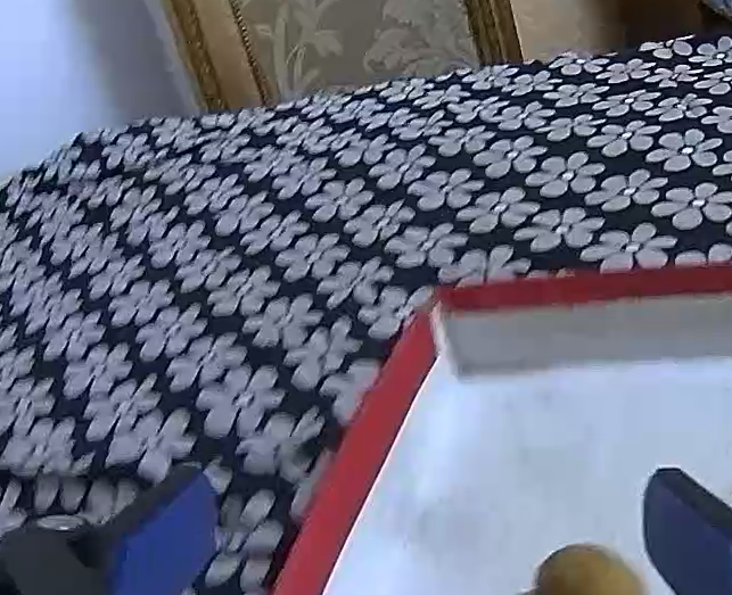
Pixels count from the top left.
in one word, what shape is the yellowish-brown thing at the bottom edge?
rounded
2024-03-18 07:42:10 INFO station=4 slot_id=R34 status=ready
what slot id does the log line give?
R34
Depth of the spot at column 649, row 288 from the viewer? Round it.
around 10 inches
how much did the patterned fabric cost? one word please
unknown
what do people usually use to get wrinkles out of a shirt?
an iron
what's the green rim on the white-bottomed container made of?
the rim is red, not green
